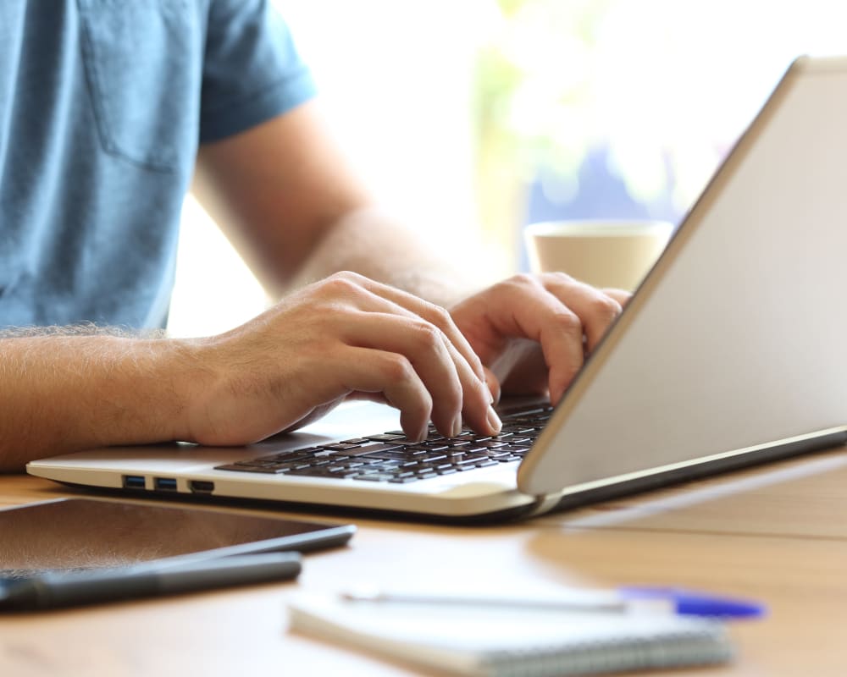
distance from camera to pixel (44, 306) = 49.3 in
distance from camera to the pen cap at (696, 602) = 22.5 in
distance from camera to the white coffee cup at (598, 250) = 44.8 in
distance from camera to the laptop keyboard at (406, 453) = 31.0 in
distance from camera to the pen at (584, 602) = 22.2 in
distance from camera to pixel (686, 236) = 25.6 in
